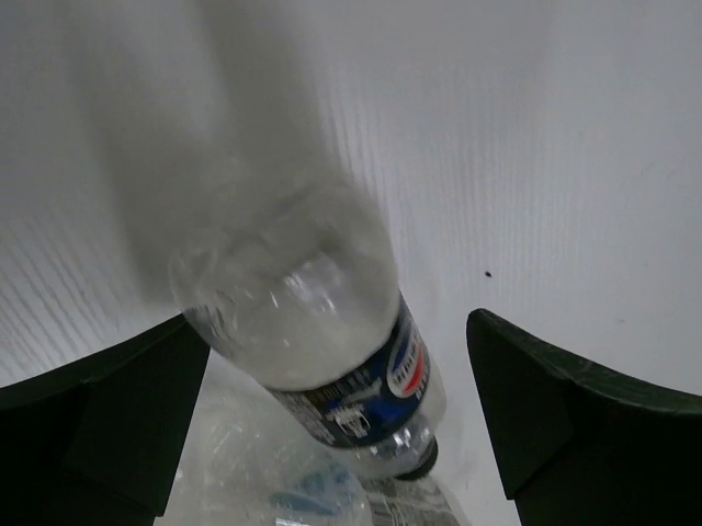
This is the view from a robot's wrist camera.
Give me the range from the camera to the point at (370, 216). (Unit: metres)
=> 0.168
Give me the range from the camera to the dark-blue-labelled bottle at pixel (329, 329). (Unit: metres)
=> 0.121
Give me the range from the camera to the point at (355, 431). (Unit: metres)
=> 0.136
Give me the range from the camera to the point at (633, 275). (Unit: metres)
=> 0.249
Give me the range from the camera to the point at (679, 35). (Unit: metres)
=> 0.183
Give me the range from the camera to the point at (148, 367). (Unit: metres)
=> 0.107
